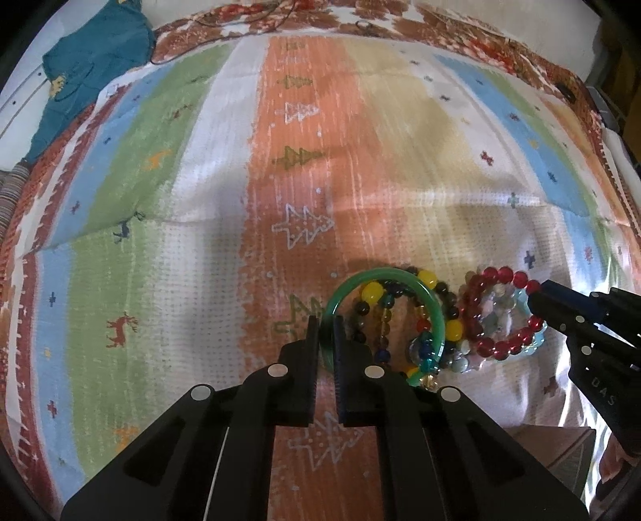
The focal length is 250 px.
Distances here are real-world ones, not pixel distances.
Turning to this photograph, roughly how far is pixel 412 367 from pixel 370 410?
0.085 m

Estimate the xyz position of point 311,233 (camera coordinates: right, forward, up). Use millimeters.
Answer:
(-9, 165, 21)

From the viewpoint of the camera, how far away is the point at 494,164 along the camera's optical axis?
19.7 cm

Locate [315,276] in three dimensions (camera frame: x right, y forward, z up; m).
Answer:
(-0.006, 0.154, -0.008)

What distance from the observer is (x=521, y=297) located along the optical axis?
0.144 metres

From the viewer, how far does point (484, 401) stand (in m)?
0.126

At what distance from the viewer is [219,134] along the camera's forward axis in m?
0.195

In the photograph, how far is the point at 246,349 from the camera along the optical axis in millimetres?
132

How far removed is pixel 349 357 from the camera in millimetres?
88

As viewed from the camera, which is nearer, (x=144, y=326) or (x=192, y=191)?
(x=144, y=326)

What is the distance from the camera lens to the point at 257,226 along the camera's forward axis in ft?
0.537

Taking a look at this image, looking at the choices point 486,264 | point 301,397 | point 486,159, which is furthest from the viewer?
point 486,159

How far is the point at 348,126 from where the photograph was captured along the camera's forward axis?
205 mm

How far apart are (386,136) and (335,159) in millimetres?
60

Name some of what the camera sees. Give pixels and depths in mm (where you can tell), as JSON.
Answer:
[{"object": "teal garment", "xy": [92, 68]}, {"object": "striped patterned blanket", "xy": [281, 160], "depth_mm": 186}]

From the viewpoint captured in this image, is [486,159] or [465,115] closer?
[486,159]

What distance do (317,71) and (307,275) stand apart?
27.2cm

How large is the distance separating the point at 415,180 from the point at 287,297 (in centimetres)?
13.5
